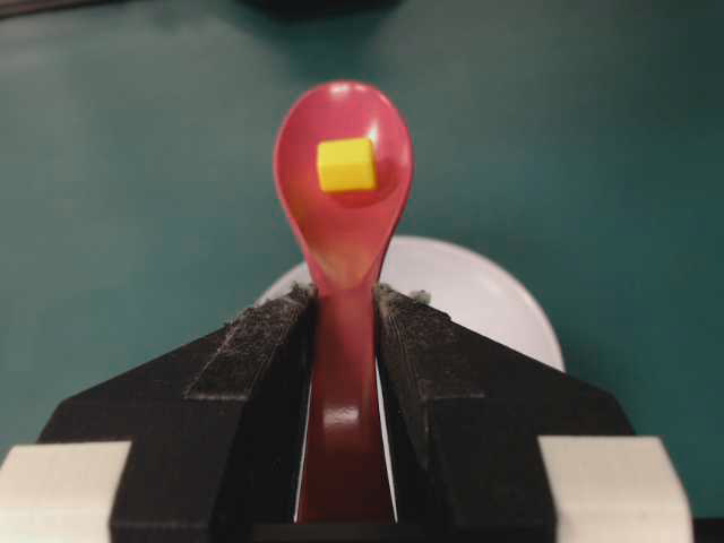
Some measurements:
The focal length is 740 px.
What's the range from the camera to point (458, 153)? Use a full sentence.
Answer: Looking through the camera, point (458, 153) is about 48.5 cm away.
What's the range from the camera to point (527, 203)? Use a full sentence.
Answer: Looking through the camera, point (527, 203) is about 45.6 cm away.
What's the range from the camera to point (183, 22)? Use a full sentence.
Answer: Looking through the camera, point (183, 22) is about 59.1 cm away.
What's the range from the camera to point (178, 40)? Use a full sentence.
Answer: Looking through the camera, point (178, 40) is about 58.0 cm away.
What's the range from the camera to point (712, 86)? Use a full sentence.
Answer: Looking through the camera, point (712, 86) is about 49.5 cm away.
